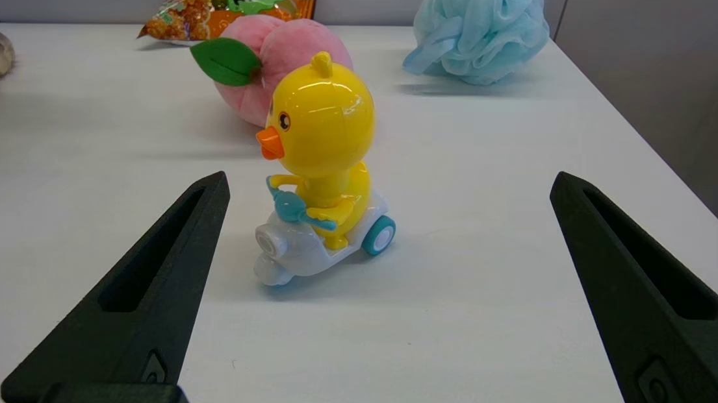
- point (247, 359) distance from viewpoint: 24.0 centimeters
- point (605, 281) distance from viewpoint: 9.9 centimeters
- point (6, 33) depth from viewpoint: 60.5 centimeters
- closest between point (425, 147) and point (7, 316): point (7, 316)
